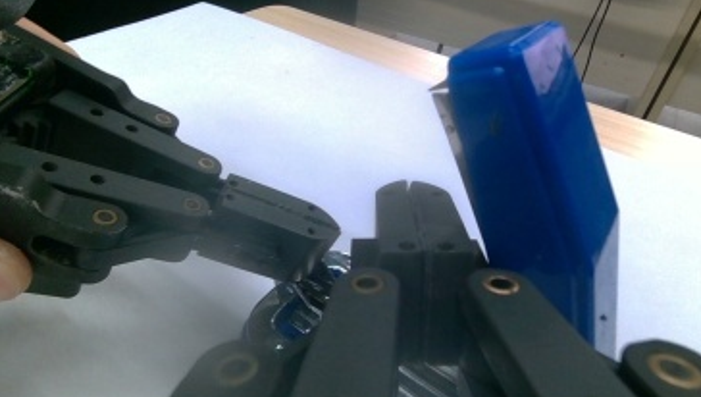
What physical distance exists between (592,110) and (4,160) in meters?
0.368

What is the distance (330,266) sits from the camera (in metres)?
0.159

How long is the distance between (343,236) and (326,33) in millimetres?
310

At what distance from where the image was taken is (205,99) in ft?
0.978

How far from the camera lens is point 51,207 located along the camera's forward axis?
96 mm

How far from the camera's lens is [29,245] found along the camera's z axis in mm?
97

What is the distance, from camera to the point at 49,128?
0.402 ft

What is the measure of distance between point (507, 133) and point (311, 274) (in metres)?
0.098

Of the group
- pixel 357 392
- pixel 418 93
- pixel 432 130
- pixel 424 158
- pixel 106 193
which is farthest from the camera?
pixel 418 93

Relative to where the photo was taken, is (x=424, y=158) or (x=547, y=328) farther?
(x=424, y=158)

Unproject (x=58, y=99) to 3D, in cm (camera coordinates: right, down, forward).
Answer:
(-8.2, -2.8, 12.2)

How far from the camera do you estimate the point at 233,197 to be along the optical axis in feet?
0.420

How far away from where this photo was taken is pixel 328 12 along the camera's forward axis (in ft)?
3.633

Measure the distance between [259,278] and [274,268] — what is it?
0.156ft

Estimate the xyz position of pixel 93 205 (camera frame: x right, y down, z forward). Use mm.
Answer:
(-61, 2, 102)

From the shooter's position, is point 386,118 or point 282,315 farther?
point 386,118

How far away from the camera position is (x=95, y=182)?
0.108 m

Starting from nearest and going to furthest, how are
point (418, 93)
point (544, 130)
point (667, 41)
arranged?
point (544, 130) < point (418, 93) < point (667, 41)

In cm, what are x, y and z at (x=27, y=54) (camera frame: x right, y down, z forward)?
(-9.0, -4.0, 12.1)

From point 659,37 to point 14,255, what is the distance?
1.407 metres

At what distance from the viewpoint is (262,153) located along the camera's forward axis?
0.251 meters

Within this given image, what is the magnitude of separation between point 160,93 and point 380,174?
0.584 ft

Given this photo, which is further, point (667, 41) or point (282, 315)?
point (667, 41)
